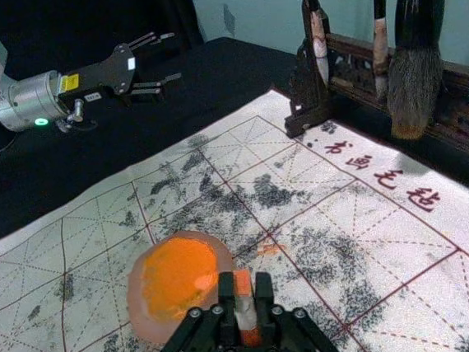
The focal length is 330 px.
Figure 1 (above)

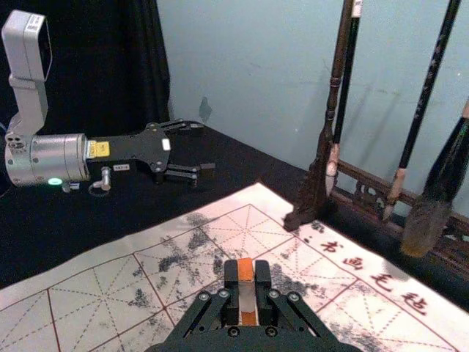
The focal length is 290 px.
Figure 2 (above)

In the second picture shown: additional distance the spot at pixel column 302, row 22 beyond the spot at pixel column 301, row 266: 131 millimetres
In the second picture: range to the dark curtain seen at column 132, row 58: 857 millimetres
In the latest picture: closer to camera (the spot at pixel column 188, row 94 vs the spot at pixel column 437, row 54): The spot at pixel column 437, row 54
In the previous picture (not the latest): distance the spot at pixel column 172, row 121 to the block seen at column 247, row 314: 435 millimetres
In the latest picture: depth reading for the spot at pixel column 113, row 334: 281 millimetres
